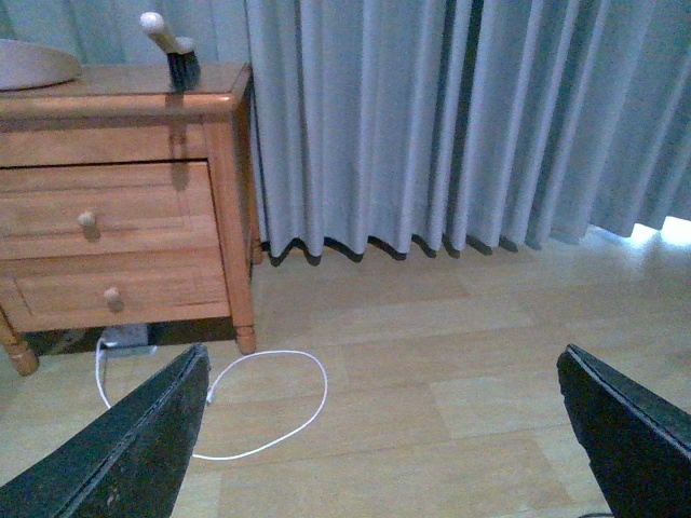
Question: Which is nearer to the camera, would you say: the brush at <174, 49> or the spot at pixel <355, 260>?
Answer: the brush at <174, 49>

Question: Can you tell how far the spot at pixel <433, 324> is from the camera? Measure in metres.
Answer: 1.02 m

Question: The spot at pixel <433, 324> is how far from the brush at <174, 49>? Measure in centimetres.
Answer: 76 cm

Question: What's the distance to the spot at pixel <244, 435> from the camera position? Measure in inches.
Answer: 29 in

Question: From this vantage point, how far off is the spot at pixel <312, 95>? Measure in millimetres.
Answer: 871 mm

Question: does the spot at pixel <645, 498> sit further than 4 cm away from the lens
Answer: yes

